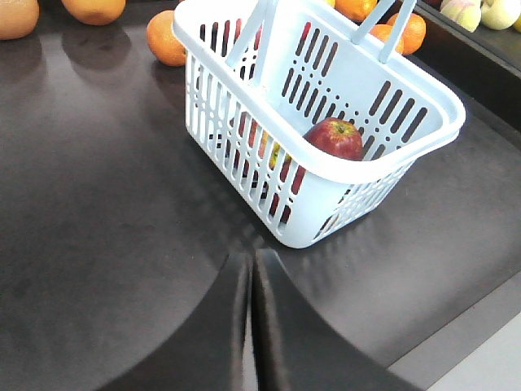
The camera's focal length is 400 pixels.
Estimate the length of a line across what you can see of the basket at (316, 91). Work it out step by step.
Physical span ~ 24.7 cm
Edge pixels: (199, 145), (398, 54)
Apparent span = sqrt((398 - 199)**2 + (145 - 54)**2) = 219 px
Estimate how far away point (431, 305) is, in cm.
42.5
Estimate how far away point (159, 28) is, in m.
0.59
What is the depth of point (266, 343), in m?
0.07
